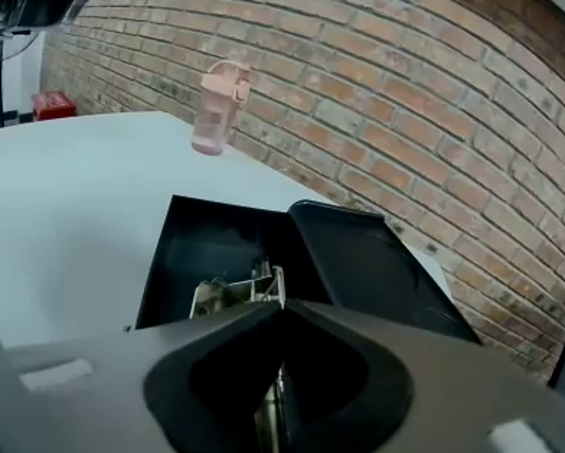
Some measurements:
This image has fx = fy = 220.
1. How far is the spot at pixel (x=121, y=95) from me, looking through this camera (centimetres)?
around 71.3 cm
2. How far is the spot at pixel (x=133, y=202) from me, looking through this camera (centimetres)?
around 24.9 cm
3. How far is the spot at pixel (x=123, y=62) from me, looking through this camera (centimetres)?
around 64.0 cm
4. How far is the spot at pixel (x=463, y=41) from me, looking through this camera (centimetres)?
around 29.0 cm
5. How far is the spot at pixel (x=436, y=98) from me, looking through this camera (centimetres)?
around 37.5 cm
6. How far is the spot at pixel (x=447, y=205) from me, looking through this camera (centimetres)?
around 46.7 cm
